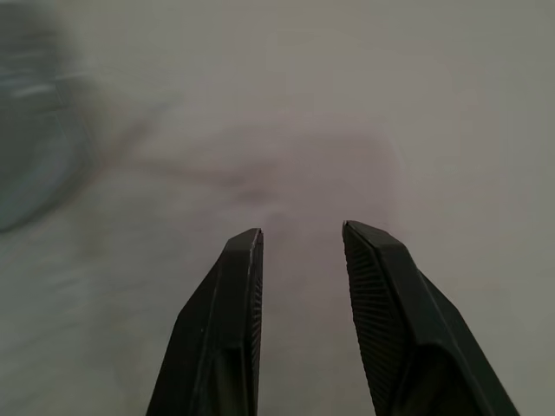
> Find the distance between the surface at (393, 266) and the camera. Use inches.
About 2.7 in from the camera.
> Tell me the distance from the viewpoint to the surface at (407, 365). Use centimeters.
Looks like 5.8 cm.
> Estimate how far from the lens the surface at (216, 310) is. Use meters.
Roughly 0.065 m from the viewpoint.
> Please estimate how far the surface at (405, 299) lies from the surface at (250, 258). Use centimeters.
My estimate is 3.2 cm.
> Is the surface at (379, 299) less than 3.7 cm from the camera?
no
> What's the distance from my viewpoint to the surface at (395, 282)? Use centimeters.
Roughly 6.5 cm from the viewpoint.
